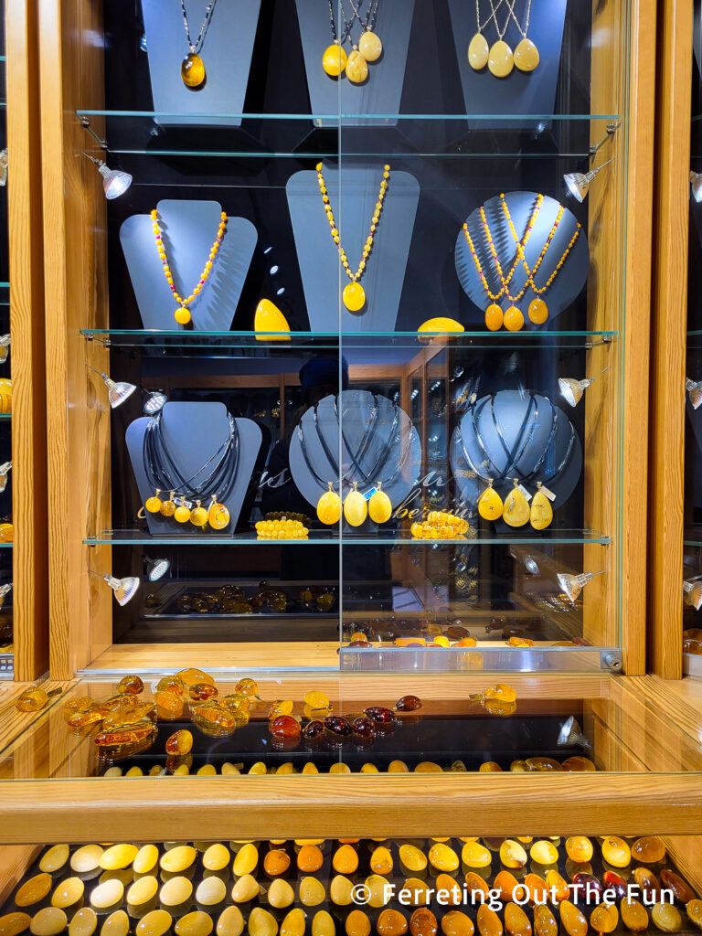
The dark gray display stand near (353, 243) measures 0.18 metres across.
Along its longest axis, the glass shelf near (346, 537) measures 0.84 metres.
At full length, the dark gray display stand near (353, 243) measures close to 0.26 metres.
